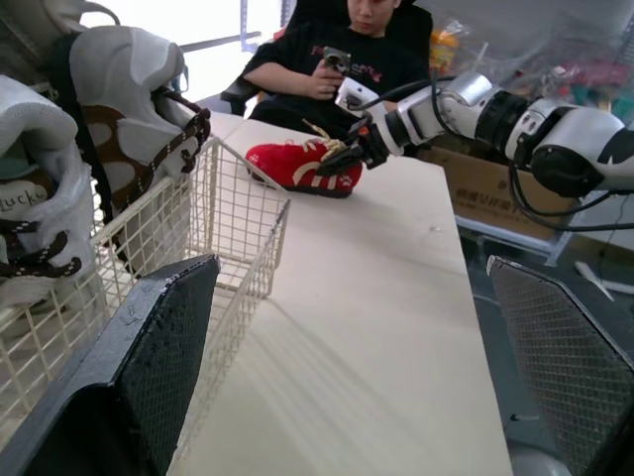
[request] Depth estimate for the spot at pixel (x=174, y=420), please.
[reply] Approx. 2.9 inches
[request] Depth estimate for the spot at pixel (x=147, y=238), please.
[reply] Approx. 9.6 inches
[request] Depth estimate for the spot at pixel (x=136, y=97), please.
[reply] Approx. 8.0 inches
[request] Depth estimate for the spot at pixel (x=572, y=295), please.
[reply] Approx. 2.8 inches
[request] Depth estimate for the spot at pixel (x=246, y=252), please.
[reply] Approx. 16.4 inches
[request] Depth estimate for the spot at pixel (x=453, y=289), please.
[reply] Approx. 17.4 inches
